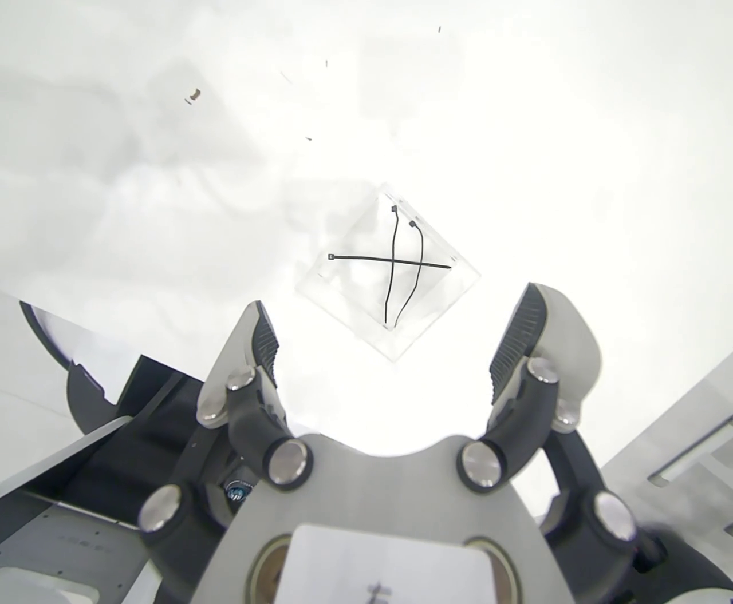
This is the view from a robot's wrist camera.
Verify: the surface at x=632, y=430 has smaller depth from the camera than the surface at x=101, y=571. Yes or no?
Yes
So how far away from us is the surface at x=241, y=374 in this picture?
About 8.1 cm
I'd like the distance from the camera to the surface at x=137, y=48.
About 16.3 cm
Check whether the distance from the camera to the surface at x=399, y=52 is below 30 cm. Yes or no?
Yes
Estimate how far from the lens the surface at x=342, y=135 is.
About 18.4 cm
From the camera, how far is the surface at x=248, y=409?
About 7.2 cm
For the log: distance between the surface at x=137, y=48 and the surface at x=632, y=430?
About 54.6 cm
